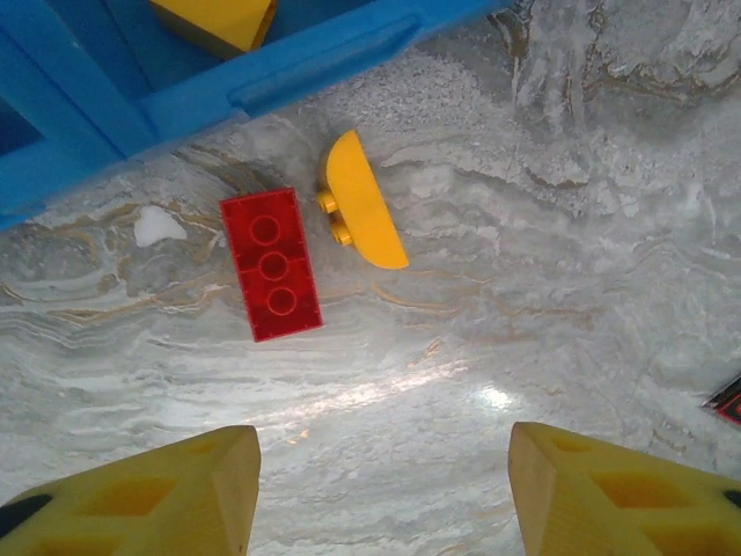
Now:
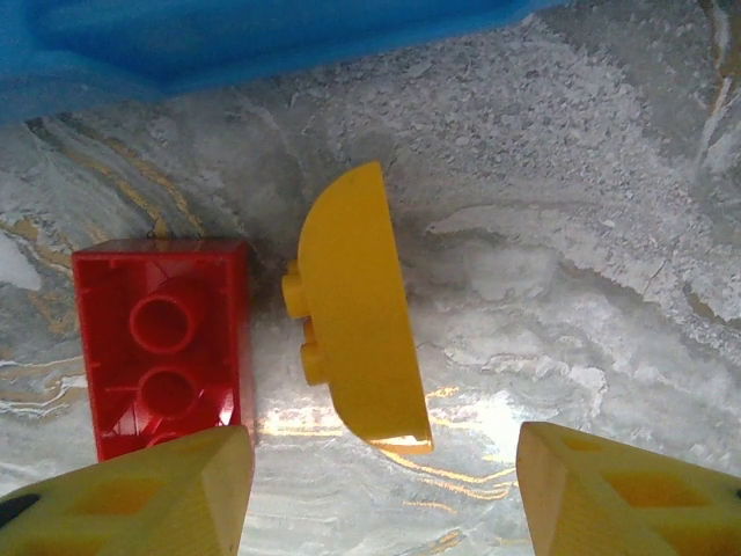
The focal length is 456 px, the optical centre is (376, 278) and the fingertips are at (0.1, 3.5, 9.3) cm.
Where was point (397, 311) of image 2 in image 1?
[380, 201]
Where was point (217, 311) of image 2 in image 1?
[290, 219]
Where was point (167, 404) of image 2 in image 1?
[275, 273]
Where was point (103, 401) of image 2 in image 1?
[244, 275]
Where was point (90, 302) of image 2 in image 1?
[232, 224]
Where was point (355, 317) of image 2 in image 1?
[359, 204]
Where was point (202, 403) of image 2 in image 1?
[291, 269]
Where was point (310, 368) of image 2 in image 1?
[342, 238]
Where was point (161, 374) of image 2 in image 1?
[269, 256]
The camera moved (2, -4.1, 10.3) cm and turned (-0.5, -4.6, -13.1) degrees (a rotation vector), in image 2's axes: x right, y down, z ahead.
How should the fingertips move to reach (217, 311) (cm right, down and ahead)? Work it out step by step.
Same point in image 1: (290, 219)
Lens distortion: small
With the camera's turn undone = (290, 219) rotated by (0.5, 4.6, 13.1) degrees = (343, 202)
Shift in x = 343 − 217 = 126 px
Pixels from centre = 343 − 376 = -33 px
Depth = (focal length × move right − pixels from centre × move ahead) ÷ shift = (456 × 2 − (-33) × 10.3) ÷ 126 = (912 − (-339.9)) ÷ 126 = 1251.9 ÷ 126 = 9.9 cm
Right of the camera = (x − centre x) × depth ÷ focal length = (217 − 376) × 9.9 ÷ 456 = -3.5 cm
Down from the camera = (y − centre y) × depth ÷ focal length = (311 − 278) × 9.9 ÷ 456 = 0.7 cm
Offset = (right, down, depth) − fingertips = (-3.5, 0.7, 9.9) − (0.1, 3.5, 9.3) = (-3.6, -2.8, 0.6) cm
Between the fingers? no
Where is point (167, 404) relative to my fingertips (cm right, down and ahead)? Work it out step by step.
Same point in image 1: (275, 273)
Lens distortion: small
With the camera's turn undone = (275, 273) rotated by (0.5, 4.6, 13.1) degrees = (317, 251)
Shift in y = 251 − 404 = -153 px
Pixels from centre = 251 − 278 = -27 px
Depth = (focal length × move down − pixels from centre × move ahead) ÷ shift = (456 × (-4.1) − (-27) × 10.3) ÷ (-153) = (-1869.6 − (-278.1)) ÷ (-153) = -1591.5 ÷ (-153) = 10.4 cm
Right of the camera = (x − centre x) × depth ÷ focal length = (167 − 376) × 10.4 ÷ 456 = -4.8 cm
Down from the camera = (y − centre y) × depth ÷ focal length = (404 − 278) × 10.4 ÷ 456 = 2.9 cm
Offset = (right, down, depth) − fingertips = (-4.8, 2.9, 10.4) − (0.1, 3.5, 9.3) = (-4.9, -0.6, 1.1) cm
Between the fingers? maybe
